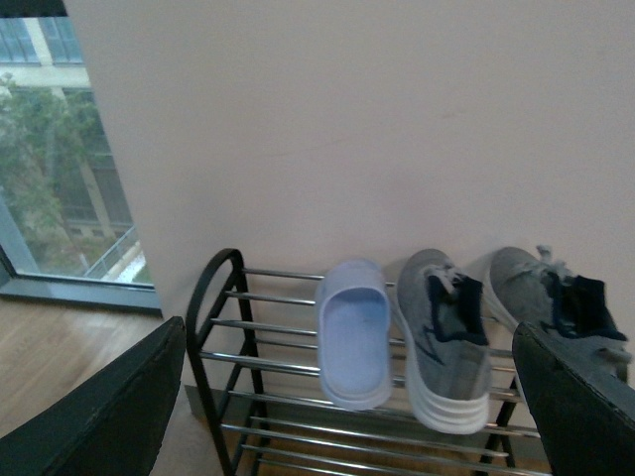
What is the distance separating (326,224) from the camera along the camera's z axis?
2.014 ft

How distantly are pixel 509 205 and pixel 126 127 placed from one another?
22.44 inches

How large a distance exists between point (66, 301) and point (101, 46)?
1.302 metres

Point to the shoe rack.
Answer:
(278, 361)

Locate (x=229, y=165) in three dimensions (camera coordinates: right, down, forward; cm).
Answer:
(-13.2, -11.6, 59.0)

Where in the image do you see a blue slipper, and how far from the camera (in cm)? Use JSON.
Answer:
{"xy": [354, 333], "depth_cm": 49.0}

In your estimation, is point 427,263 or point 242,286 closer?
point 427,263

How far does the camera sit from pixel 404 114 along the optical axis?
0.519 meters

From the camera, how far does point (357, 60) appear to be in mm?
493

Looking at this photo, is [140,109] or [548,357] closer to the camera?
[548,357]

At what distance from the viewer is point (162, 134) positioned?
0.579 m

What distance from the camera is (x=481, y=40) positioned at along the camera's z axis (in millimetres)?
463

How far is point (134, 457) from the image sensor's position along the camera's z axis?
7.8 centimetres

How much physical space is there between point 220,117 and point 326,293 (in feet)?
0.943

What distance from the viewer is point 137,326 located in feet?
4.650

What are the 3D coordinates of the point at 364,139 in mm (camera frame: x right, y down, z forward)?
(64, -142, 543)

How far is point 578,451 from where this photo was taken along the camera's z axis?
0.077 metres

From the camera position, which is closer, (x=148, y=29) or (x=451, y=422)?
(x=451, y=422)

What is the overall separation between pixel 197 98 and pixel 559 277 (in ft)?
1.704
